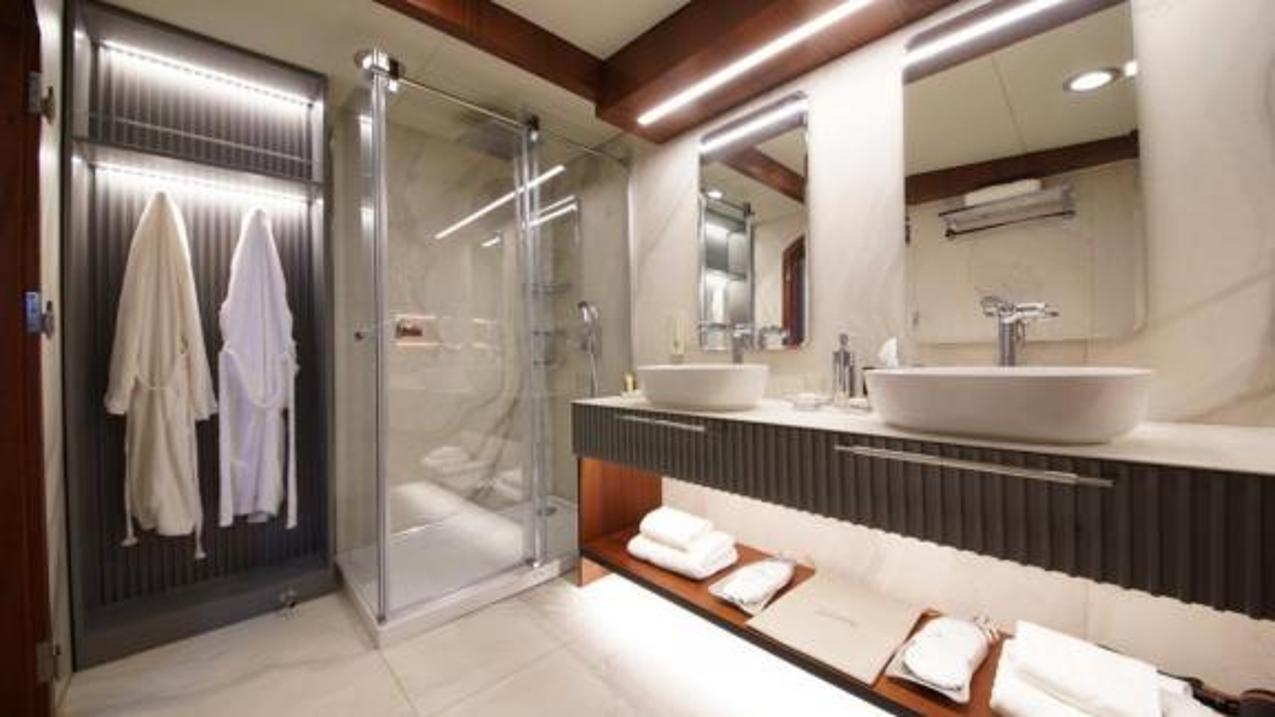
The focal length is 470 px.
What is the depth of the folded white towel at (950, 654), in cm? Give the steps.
Opposite edges: (912, 635), (978, 668)
Actual size: about 19.4 cm
Size in pixels = sqrt((978 - 912)^2 + (668 - 635)^2) = 74 px
Distance = focal length * actual size / size in pixels = 470 * 19.4 / 74 = 123.2 cm
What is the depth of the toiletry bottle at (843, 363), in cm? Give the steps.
Opposite edges: (842, 332), (845, 402)
Actual size: about 23.7 cm
Size in pixels = sqrt((845 - 842)^2 + (402 - 332)^2) = 70 px
Distance = focal length * actual size / size in pixels = 470 * 23.7 / 70 = 159.1 cm
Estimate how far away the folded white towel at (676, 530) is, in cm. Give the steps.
Opposite edges: (639, 534), (713, 526)
Actual size: about 30.8 cm
Size in pixels = sqrt((713 - 639)^2 + (534 - 526)^2) = 74 px
Distance = focal length * actual size / size in pixels = 470 * 30.8 / 74 = 195.6 cm
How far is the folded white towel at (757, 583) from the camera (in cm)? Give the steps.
Opposite edges: (727, 603), (793, 561)
Actual size: about 27.1 cm
Size in pixels = sqrt((793 - 727)^2 + (603 - 561)^2) = 78 px
Distance = focal length * actual size / size in pixels = 470 * 27.1 / 78 = 163.3 cm
